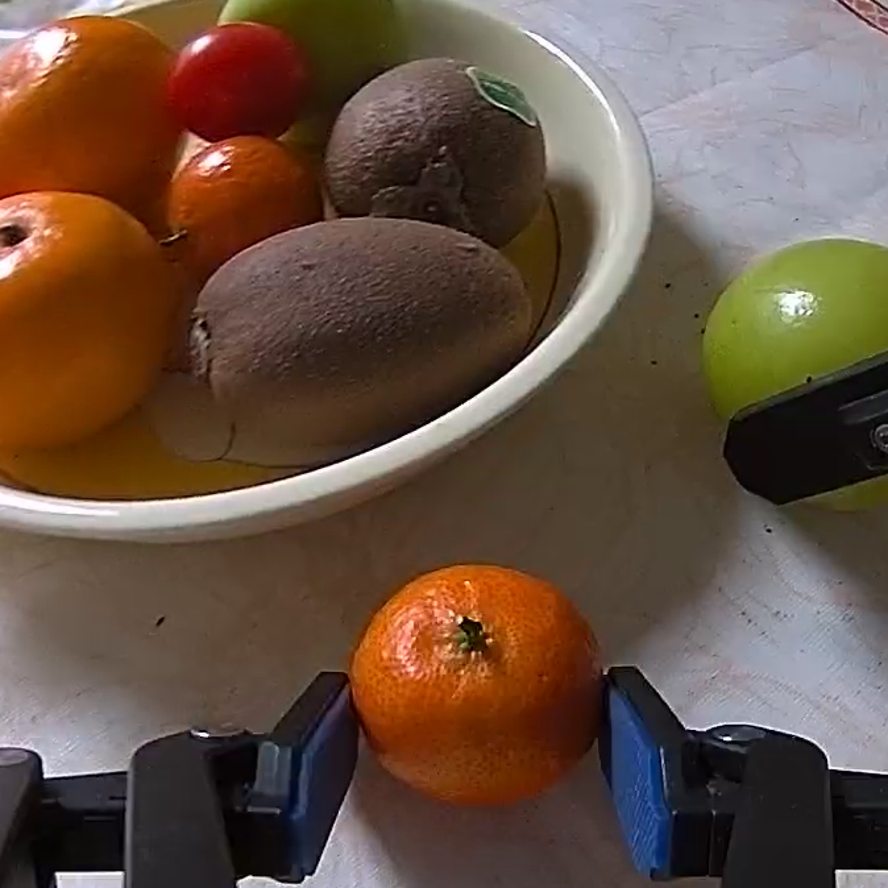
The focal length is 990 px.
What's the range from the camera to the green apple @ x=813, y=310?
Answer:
Maybe 17.2 centimetres.
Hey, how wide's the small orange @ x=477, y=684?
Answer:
About 3.6 centimetres, judging by the image.
